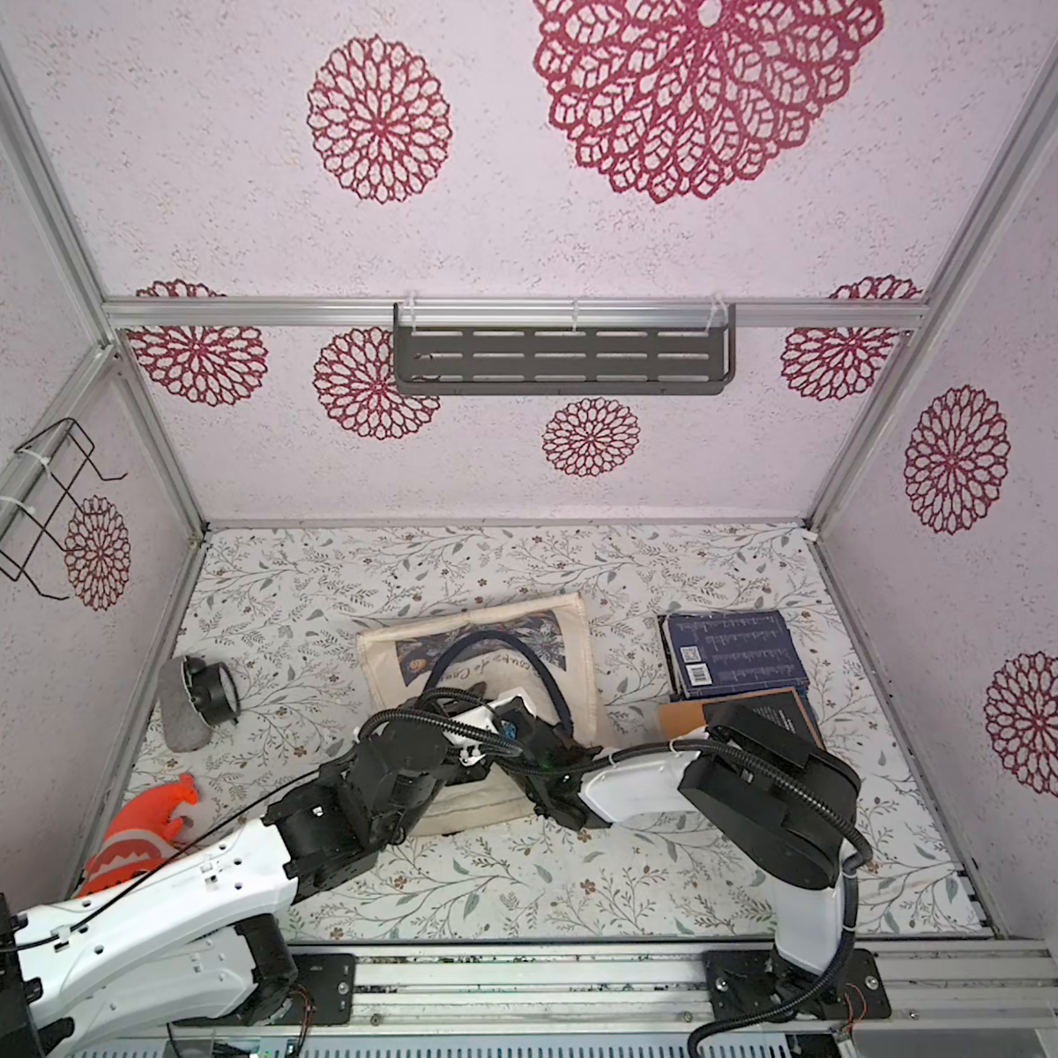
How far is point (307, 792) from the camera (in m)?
0.565
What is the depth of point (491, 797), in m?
0.890
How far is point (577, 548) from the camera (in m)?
1.202
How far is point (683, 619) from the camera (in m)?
1.019
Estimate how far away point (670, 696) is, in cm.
99.5
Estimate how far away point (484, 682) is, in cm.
73.8
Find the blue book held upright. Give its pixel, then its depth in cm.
(704, 650), 99.6 cm
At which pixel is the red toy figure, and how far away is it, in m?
(144, 831), 0.799 m
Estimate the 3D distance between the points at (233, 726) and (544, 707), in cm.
49.1
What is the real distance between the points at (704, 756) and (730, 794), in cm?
4.5
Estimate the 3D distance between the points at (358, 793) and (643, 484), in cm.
87.2
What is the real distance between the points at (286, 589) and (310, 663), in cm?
16.9
